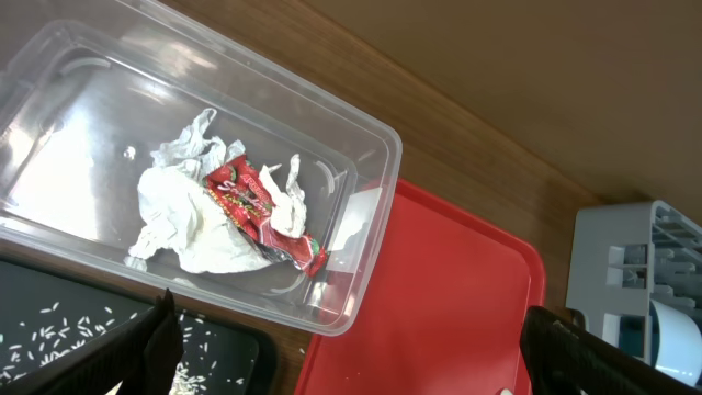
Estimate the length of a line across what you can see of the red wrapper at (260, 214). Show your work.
True span ≈ 13.6 cm
Edges: (221, 167), (312, 275)
Span in pixels = √((312 − 221)² + (275 − 167)²) = 141 px
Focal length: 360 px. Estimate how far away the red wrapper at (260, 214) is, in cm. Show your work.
Depth = focal length × true span ÷ span in pixels = 360 × 13.6 ÷ 141 = 34.7 cm
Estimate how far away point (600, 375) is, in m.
0.065
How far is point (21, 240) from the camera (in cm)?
24.6
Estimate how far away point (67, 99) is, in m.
0.311
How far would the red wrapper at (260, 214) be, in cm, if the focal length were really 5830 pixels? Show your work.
Depth = focal length × true span ÷ span in pixels = 5830 × 13.6 ÷ 141 = 562.3 cm
